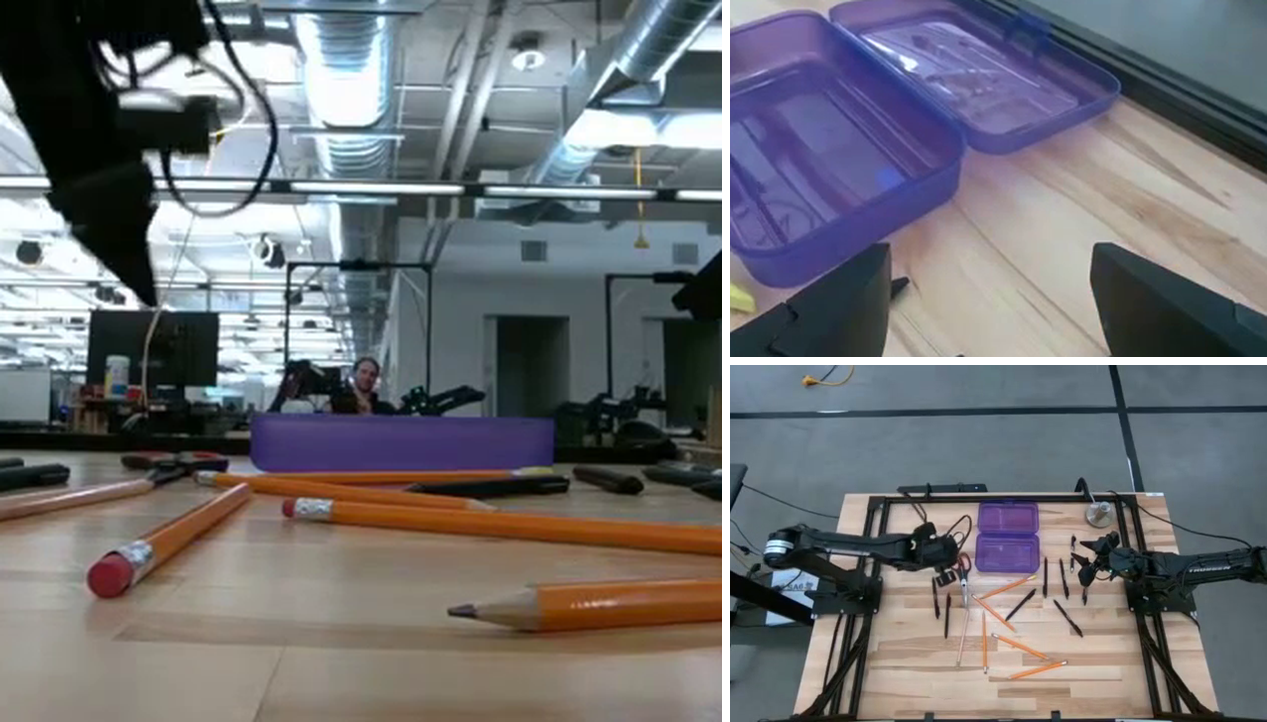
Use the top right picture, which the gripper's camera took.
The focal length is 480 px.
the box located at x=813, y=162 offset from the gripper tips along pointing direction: 199 mm
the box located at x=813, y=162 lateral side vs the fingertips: Left
